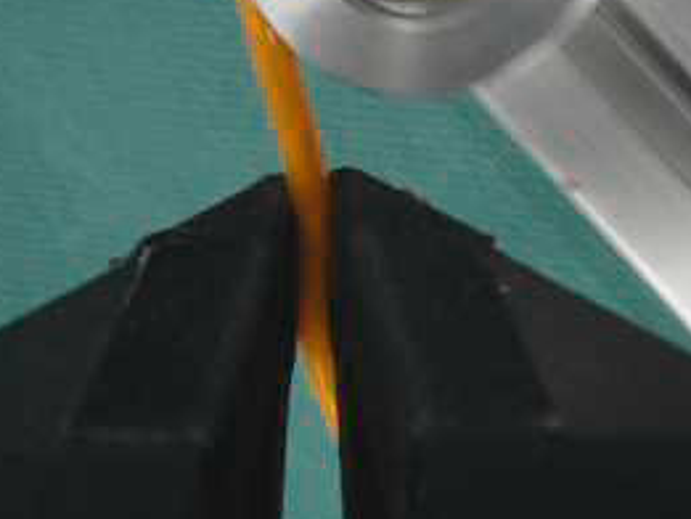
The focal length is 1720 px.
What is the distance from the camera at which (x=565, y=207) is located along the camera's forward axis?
21.5 cm

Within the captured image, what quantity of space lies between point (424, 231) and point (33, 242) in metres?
0.114

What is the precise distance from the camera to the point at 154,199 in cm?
22.9

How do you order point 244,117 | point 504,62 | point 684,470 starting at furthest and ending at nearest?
point 244,117 → point 504,62 → point 684,470

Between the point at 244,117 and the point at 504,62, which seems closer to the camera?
the point at 504,62

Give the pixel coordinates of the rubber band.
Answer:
(297, 144)

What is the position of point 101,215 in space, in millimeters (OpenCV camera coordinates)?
(-33, -6, 231)

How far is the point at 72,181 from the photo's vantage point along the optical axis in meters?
0.231

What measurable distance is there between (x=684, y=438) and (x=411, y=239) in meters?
0.045

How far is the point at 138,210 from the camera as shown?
23.0cm

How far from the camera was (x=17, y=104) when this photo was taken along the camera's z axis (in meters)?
0.231

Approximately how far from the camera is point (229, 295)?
11.6cm

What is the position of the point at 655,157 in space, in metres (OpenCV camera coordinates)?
(0.033, -0.011, 0.184)

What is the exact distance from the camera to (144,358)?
101 mm

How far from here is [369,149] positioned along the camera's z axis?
0.722 ft

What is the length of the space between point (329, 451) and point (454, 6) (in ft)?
0.311

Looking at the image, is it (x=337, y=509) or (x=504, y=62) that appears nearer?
(x=504, y=62)
